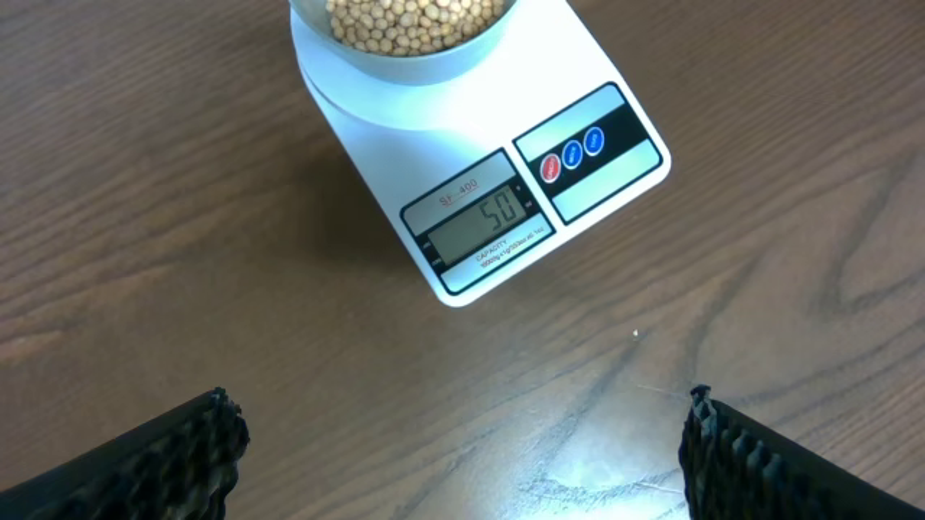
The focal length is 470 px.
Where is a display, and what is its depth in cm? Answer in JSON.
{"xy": [496, 211], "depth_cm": 25.5}
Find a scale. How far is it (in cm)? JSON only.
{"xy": [502, 153], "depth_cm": 25.6}
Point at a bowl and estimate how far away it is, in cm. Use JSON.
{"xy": [428, 70], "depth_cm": 22.0}
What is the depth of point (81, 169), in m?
0.284
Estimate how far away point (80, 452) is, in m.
0.259
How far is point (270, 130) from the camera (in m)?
0.284
